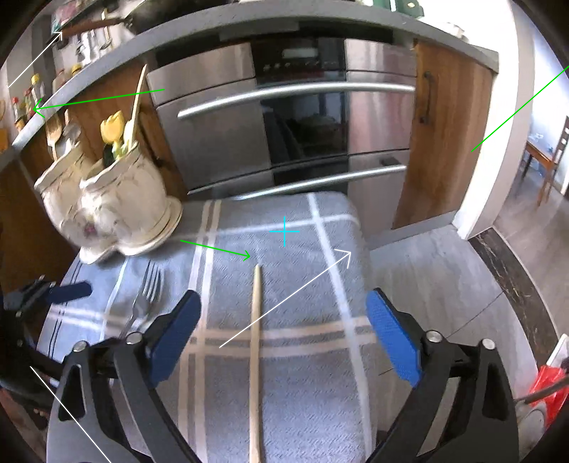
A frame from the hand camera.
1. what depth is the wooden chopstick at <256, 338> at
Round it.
15 cm
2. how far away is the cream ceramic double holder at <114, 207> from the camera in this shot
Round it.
17 cm
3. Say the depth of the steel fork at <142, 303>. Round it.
18 cm
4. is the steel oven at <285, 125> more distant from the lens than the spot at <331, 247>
yes
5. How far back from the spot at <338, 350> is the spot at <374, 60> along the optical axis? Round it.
19 cm
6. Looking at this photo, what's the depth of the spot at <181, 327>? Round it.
8 cm
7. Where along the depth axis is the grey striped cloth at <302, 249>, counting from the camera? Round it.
21 cm
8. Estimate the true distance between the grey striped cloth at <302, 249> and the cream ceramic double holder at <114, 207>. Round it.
19 cm
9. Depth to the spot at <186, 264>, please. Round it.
22 cm
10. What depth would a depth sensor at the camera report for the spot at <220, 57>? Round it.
29 cm
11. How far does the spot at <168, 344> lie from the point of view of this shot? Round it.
7 cm
